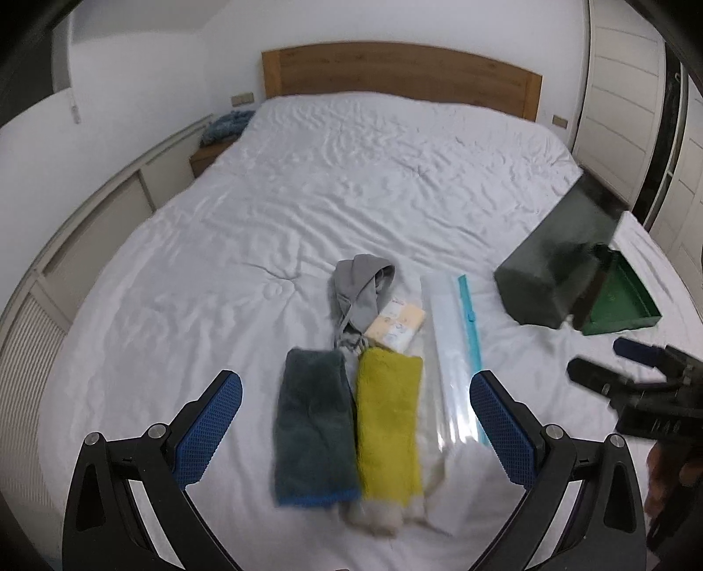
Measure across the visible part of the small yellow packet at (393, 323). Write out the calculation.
Real size ≈ 4.8 cm
Endpoints: (379, 314), (413, 335)
Size in pixels = √((413 − 379)² + (335 − 314)²) = 40 px
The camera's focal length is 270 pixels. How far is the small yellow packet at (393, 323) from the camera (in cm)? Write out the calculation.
Depth = focal length × real size ÷ size in pixels = 270 × 4.8 ÷ 40 = 32.4 cm
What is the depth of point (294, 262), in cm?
41.3
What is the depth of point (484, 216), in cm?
50.2
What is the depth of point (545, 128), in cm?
100.9
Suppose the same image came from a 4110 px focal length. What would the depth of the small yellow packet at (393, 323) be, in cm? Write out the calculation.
Depth = focal length × real size ÷ size in pixels = 4110 × 4.8 ÷ 40 = 493.2 cm
